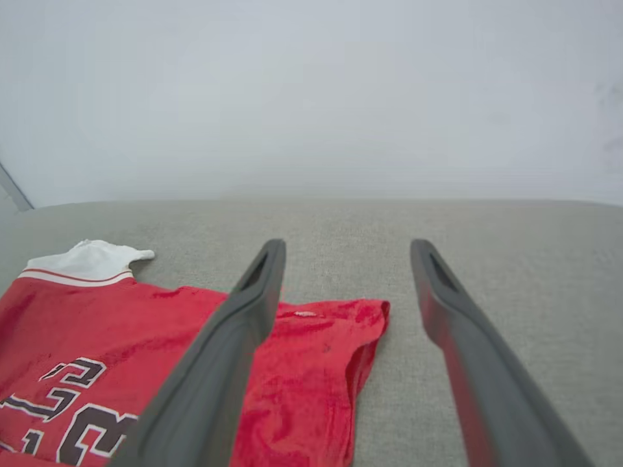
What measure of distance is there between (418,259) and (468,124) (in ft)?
1.73

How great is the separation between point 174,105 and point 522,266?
26.02 inches

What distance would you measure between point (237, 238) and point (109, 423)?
229 millimetres

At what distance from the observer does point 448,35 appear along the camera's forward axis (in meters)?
0.46

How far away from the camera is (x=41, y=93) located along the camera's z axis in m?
0.72

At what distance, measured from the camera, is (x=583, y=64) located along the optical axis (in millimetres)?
429

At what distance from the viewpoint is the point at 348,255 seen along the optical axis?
355mm

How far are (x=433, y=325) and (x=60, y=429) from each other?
302 mm

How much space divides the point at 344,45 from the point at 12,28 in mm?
676

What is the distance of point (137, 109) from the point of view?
26.63 inches

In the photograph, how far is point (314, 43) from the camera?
0.52m

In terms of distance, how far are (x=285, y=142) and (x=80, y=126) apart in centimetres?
48.3

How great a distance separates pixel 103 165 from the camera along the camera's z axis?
79.1cm

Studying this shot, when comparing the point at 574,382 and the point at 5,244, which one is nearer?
the point at 574,382

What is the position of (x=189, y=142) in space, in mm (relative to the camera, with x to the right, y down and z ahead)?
(-255, -192, 689)

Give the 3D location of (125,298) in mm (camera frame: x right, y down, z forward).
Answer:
(-187, 66, 337)

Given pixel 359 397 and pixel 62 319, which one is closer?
pixel 359 397

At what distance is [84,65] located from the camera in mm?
651

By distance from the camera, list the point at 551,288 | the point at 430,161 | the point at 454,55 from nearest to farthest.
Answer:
the point at 551,288 → the point at 454,55 → the point at 430,161

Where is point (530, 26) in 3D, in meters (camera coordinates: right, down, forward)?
(0.322, -0.306, 0.425)

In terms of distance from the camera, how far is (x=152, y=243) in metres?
0.44

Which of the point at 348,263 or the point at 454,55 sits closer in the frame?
the point at 348,263

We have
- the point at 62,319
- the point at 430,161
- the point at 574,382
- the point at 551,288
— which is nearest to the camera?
the point at 574,382
